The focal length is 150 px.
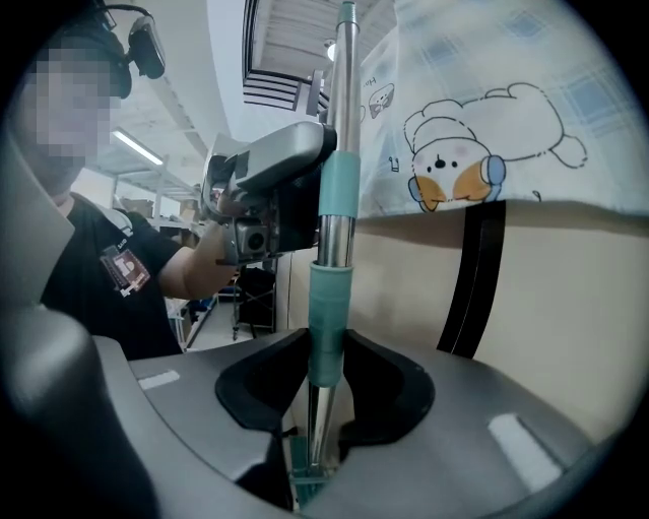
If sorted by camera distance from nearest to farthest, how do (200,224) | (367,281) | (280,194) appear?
(280,194) < (367,281) < (200,224)

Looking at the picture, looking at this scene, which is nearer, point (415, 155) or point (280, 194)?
point (415, 155)

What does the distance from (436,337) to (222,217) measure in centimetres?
23.8

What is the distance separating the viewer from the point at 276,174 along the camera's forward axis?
0.09 metres

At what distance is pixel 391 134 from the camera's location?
104 millimetres

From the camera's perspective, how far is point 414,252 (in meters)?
0.14

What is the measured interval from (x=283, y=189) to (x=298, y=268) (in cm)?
59.1

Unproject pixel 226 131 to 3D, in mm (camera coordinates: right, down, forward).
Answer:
(-1157, -1504, 1304)

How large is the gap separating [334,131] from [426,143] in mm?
64

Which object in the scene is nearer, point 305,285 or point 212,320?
point 305,285

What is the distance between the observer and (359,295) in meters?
0.24

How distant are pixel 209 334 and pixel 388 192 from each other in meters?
2.52

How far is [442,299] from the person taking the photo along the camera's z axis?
4.48 inches

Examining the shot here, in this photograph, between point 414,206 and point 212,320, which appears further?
point 212,320

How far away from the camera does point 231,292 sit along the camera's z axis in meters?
2.65

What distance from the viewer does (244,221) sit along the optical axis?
0.472 ft

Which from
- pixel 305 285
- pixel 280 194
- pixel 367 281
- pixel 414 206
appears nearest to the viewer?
pixel 414 206

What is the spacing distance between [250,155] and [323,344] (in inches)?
5.66

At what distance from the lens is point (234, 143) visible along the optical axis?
127mm

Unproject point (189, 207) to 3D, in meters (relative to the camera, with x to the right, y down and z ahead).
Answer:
(-1.703, -0.643, 1.508)

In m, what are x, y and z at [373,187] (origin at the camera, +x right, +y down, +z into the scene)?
(0.050, -0.074, 0.145)

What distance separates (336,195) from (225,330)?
8.340ft

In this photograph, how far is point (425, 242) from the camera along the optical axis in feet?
0.44
